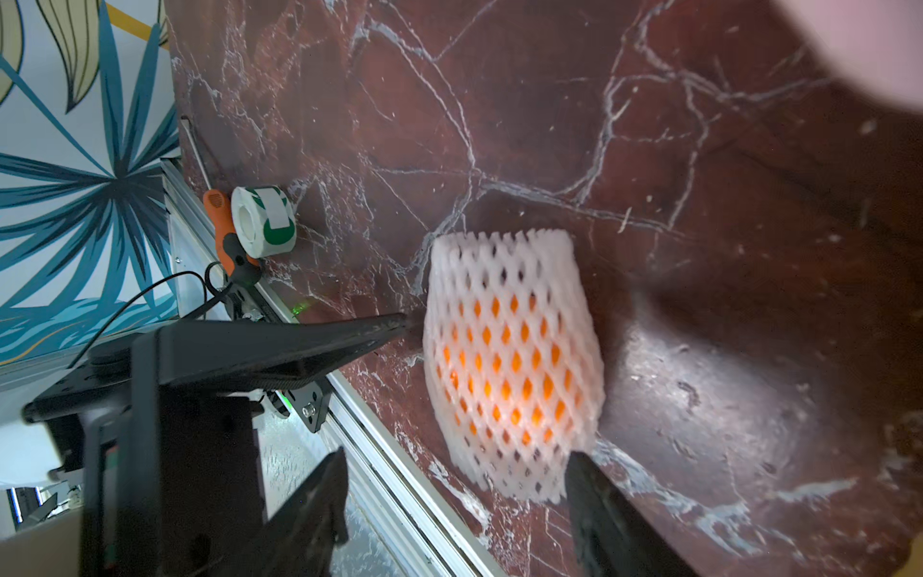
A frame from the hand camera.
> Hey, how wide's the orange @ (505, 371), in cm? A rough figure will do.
7
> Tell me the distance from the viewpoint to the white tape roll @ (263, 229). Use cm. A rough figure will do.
25
